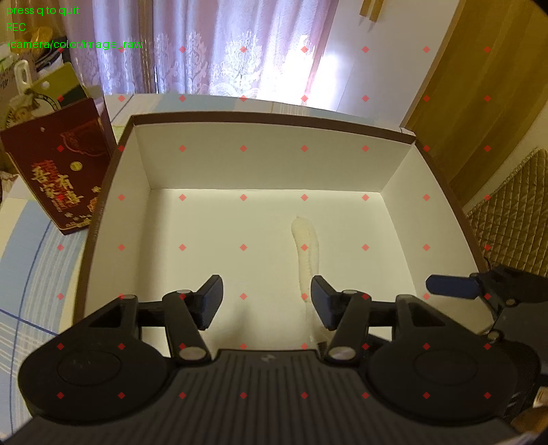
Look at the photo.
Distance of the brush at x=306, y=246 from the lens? 283 millimeters
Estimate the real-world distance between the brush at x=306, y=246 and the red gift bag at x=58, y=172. 270 millimeters
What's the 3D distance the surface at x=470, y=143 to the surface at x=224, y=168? 688 millimeters
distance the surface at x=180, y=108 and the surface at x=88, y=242 346 millimeters
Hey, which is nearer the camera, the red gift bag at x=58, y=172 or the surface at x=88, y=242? The surface at x=88, y=242
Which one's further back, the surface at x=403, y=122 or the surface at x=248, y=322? The surface at x=403, y=122
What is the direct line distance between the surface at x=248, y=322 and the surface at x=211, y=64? 1299 millimeters
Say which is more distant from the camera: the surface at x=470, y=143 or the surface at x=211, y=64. The surface at x=211, y=64
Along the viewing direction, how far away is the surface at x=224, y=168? 290 millimeters
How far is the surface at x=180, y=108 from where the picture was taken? 410 millimeters
